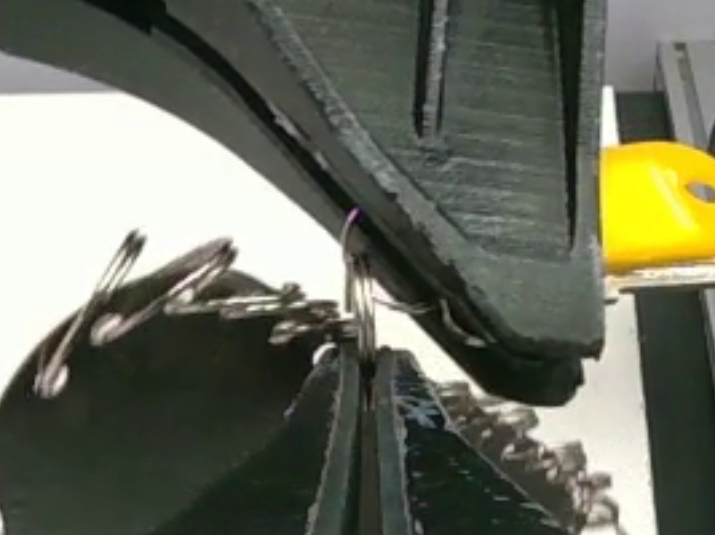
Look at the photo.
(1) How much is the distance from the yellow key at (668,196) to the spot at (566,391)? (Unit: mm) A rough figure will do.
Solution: I get 31 mm.
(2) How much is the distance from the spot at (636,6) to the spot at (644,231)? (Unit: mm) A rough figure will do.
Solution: I get 646 mm.
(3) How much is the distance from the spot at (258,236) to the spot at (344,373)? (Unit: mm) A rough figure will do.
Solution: I get 483 mm.
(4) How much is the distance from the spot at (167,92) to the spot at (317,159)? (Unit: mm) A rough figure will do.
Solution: I get 36 mm.
